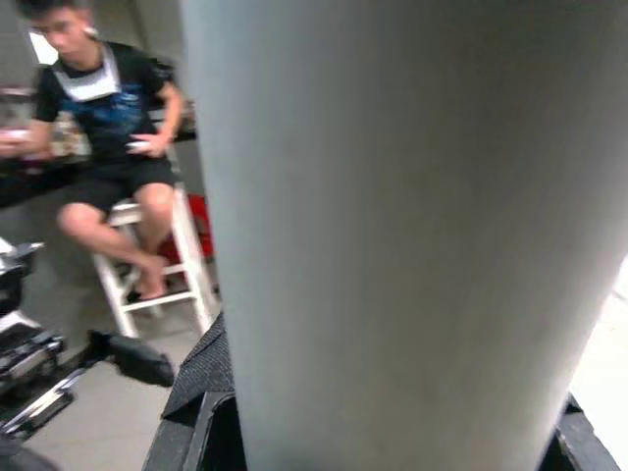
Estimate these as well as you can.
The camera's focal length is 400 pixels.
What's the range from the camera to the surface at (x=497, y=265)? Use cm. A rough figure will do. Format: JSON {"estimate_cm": 5}
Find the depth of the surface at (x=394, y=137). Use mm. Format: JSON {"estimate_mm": 45}
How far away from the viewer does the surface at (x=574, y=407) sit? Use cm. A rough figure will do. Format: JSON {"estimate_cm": 7}
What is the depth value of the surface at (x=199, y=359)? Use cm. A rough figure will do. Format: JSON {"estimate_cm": 7}
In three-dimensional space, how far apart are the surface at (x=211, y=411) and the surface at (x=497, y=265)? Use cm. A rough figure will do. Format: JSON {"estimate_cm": 5}
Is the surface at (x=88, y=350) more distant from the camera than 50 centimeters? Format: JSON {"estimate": false}
